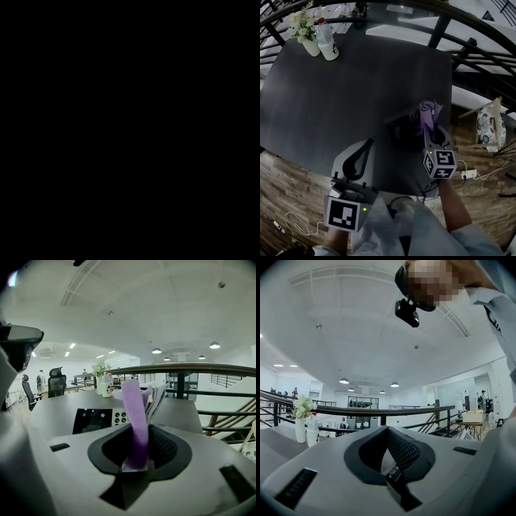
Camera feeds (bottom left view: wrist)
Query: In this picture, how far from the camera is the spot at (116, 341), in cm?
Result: 338.9 cm
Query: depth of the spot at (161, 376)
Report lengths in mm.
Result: 7199 mm
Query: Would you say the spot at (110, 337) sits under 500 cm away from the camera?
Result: Yes
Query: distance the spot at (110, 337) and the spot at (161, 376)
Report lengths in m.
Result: 5.982 m
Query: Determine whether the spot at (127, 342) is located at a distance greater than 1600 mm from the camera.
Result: Yes
